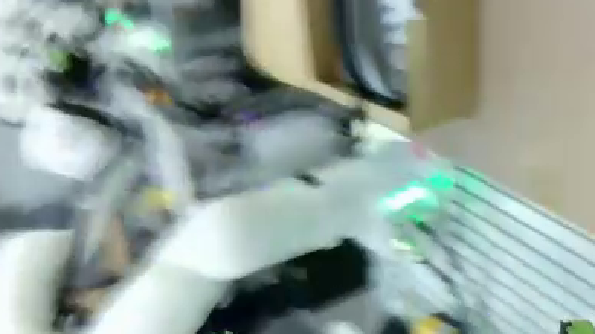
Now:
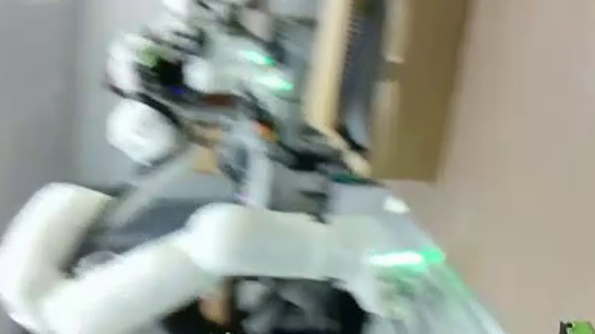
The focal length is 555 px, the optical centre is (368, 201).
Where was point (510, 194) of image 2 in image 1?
out of view
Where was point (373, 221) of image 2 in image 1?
[364, 167]
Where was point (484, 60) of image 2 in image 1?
out of view
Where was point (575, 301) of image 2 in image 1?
out of view
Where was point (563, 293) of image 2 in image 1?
out of view
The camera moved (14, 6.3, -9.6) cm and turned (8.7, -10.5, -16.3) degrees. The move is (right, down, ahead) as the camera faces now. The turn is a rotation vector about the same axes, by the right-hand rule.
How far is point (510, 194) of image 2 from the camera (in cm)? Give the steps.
Match in image 1: out of view, so can't triangulate
Depth ≈ 46.7 cm
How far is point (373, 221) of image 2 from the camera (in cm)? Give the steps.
Match in image 1: (364, 167)
Lens distortion: small
With the camera's turn undone = (364, 167) rotated by (-8.7, 10.5, 16.3) degrees = (464, 266)
Parallax in x = 464 - 373 = 91 px
Pixels from centre = 464 - 368 = 96 px
Depth = (focal length * move right - pixels from centre * move ahead) / parallax = (555 * 14 - 96 * (-9.6)) / 91 = (7770 - (-921.6)) / 91 = 8691.6 / 91 = 95.5 cm
